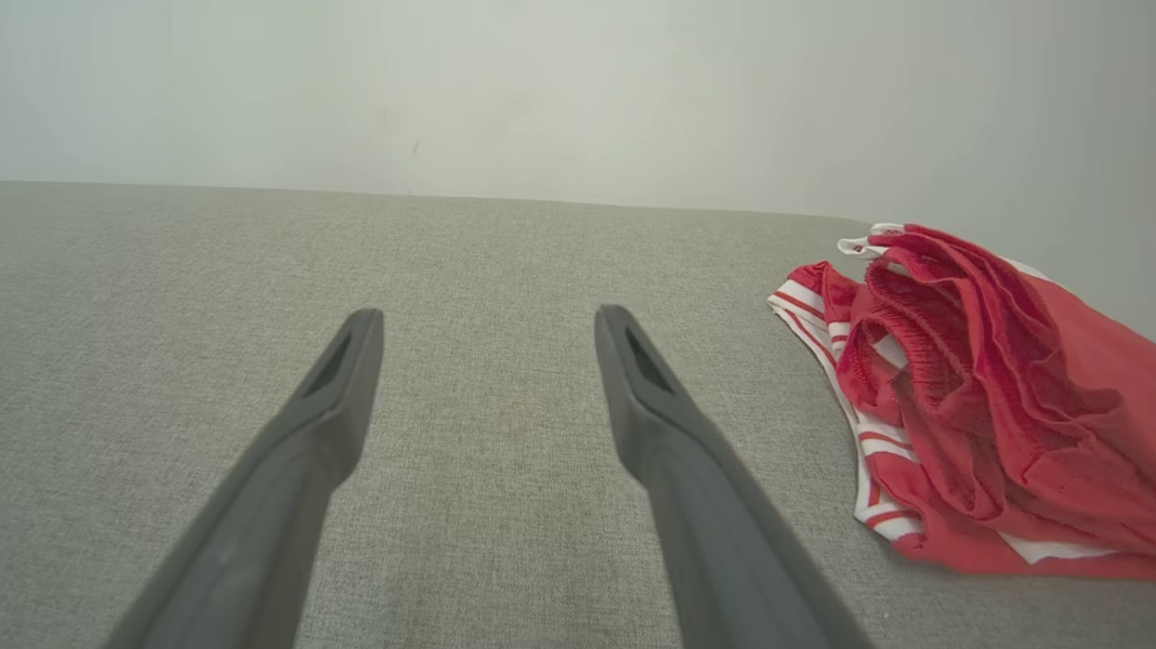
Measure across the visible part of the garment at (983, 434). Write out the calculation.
Actual size ≈ 12.6 cm
Endpoints: (978, 571), (990, 253)
Size in pixels = √((990 - 978)² + (571 - 253)²) = 318 px
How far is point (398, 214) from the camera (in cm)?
43.1
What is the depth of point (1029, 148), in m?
0.567
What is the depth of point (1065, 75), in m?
0.525
